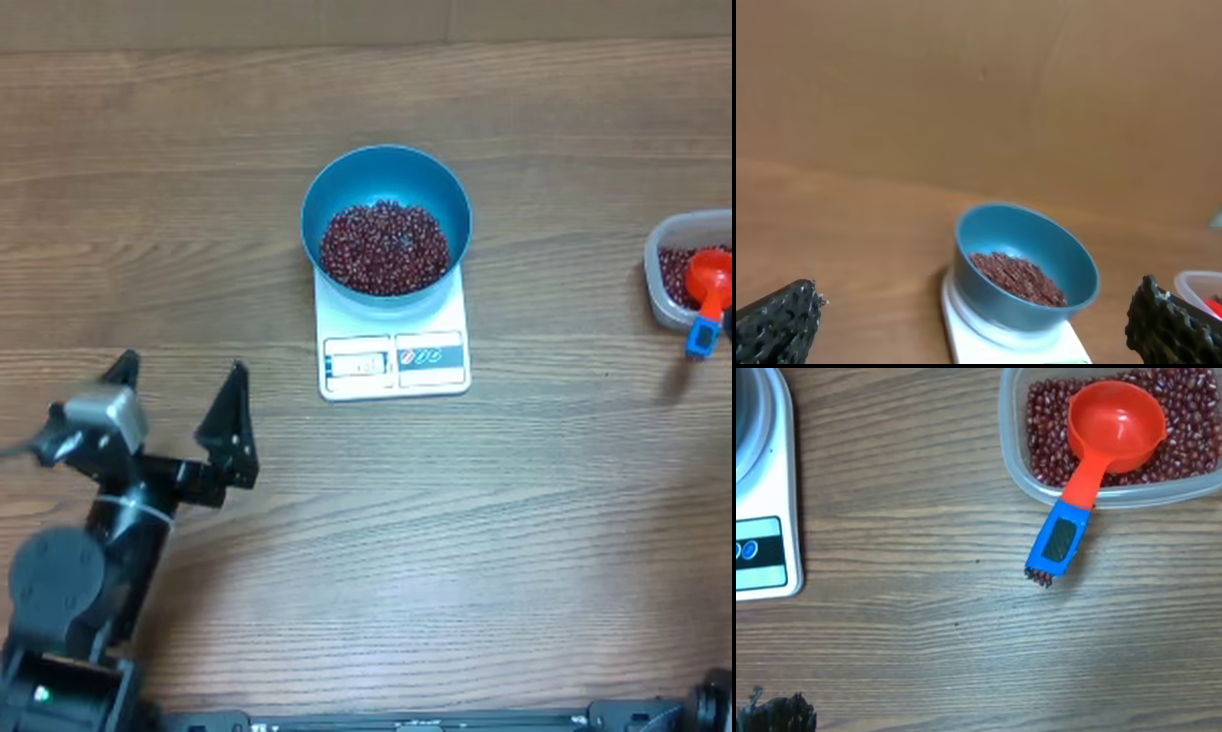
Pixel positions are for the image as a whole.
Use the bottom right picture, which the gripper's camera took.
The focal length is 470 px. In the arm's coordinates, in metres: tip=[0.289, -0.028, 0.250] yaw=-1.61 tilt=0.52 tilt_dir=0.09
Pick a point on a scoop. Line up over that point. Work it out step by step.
Scoop: pixel (1114, 426)
Going straight down, the gripper lands at: (1069, 627)
Offset right in the picture: about 0.033 m
Offset up in the picture: about 0.145 m
Picture right, in the arm's axes = (cos(yaw), sin(yaw)) = (cos(-1.61), sin(-1.61)) = (-0.039, -0.999)
Picture up, in the arm's axes = (-sin(yaw), cos(yaw)) = (0.999, -0.039)
Move = offset right * picture right + offset up * picture up = 0.033 * (-0.039, -0.999) + 0.145 * (0.999, -0.039) = (0.144, -0.039) m
Target = tip + move = (0.289, -0.028) + (0.144, -0.039) = (0.433, -0.067) m
Distance to move = sqrt(0.144^2 + (-0.039)^2) = 0.149 m
Lined up to begin with (within 0.02 m)? 0.149 >= 0.02, so no
